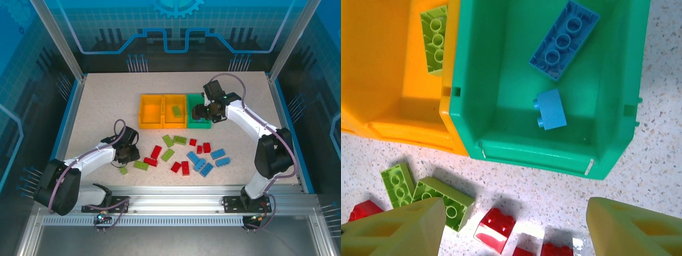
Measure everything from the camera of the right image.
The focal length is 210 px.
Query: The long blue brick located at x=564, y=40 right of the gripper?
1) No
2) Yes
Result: 2
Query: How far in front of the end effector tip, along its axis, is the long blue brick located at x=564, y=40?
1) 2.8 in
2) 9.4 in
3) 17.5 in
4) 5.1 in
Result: 4
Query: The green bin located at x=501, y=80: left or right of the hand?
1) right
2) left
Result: 2
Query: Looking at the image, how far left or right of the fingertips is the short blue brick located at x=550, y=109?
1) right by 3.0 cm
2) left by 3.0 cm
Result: 1
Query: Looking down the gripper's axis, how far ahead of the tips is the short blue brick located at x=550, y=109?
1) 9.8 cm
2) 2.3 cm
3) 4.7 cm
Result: 1
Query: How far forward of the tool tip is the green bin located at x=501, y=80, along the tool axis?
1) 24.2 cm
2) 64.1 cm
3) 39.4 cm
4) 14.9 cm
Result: 4
